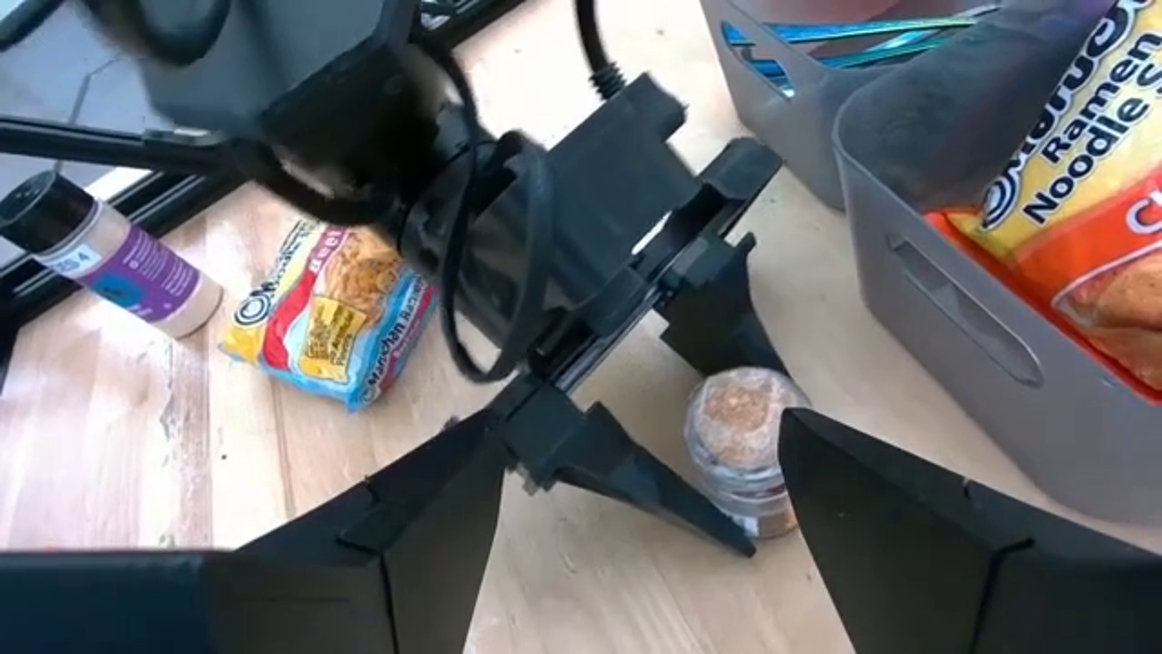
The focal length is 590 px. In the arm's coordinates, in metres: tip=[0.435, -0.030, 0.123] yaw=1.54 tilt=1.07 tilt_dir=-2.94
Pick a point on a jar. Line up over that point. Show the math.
Jar: pixel (739, 400)
Going straight down, the gripper lands at: (752, 586)
Error right in the picture ~ 0.013 m (measured parallel to the ground, though from here the point appears left of the landing spot)
Error up in the picture ~ 0.035 m
Picture right, in the arm's axes = (cos(yaw), sin(yaw)) = (cos(1.54), sin(1.54)) = (0.031, 1.000)
Picture up, in the arm's axes = (-sin(yaw), cos(yaw)) = (-1.000, 0.031)
Move = error right * picture right + error up * picture up = 0.013 * (0.031, 1.000) + 0.035 * (-1.000, 0.031) = (-0.035, 0.014) m
Target = tip + move = (0.435, -0.030) + (-0.035, 0.014) = (0.400, -0.016) m
Length of the move = sqrt((-0.035)**2 + 0.014**2) = 0.038 m
Already lined up (within 0.02 m)? 0.038 >= 0.02, so no
